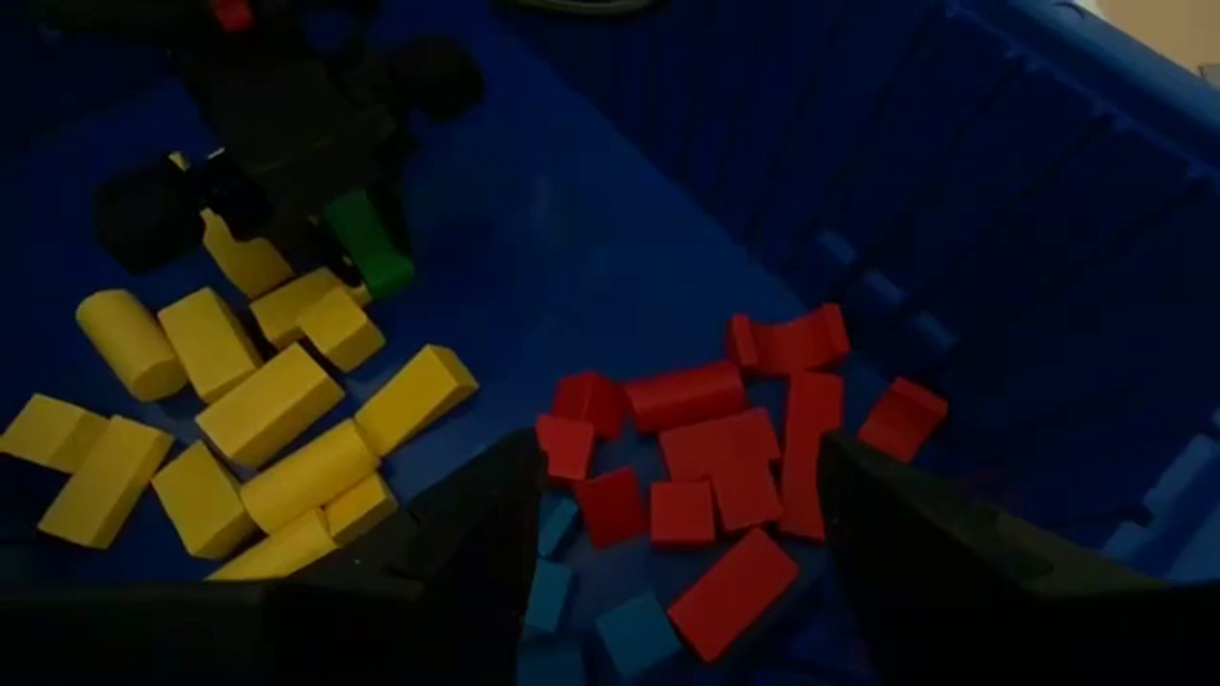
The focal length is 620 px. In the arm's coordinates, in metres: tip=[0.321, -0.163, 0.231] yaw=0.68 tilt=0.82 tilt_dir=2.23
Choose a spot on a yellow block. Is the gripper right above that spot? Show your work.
Yellow block: at (90, 507)
Spot straight below the gripper: (625, 579)
Error right in the picture ≈ -0.265 m
Error up in the picture ≈ 0.028 m
Picture right, in the arm's axes = (cos(yaw), sin(yaw)) = (cos(0.68), sin(0.68)) = (0.778, 0.629)
Picture up, in the arm's axes = (-sin(yaw), cos(yaw)) = (-0.629, 0.778)
Move = error right × picture right + error up × picture up = -0.265 × (0.778, 0.629) + 0.028 × (-0.629, 0.778) = (-0.224, -0.145) m
Goal = tip + move = (0.321, -0.163) + (-0.224, -0.145) = (0.097, -0.308) m
Distance to move = √((-0.224)² + (-0.145)²) = 0.267 m
Lined up (within 0.02 m)? 0.267 ≥ 0.02, so no
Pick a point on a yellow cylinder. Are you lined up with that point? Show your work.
Yellow cylinder: at (117, 322)
Spot straight below the gripper: (625, 579)
Error right in the picture ≈ -0.274 m
Error up in the picture ≈ 0.122 m
Picture right, in the arm's axes = (cos(yaw), sin(yaw)) = (cos(0.68), sin(0.68)) = (0.778, 0.629)
Picture up, in the arm's axes = (-sin(yaw), cos(yaw)) = (-0.629, 0.778)
Move = error right × picture right + error up × picture up = -0.274 × (0.778, 0.629) + 0.122 × (-0.629, 0.778) = (-0.290, -0.077) m
Goal = tip + move = (0.321, -0.163) + (-0.290, -0.077) = (0.031, -0.240) m
Distance to move = √((-0.290)² + (-0.077)²) = 0.300 m
Lined up (within 0.02 m)? 0.300 ≥ 0.02, so no
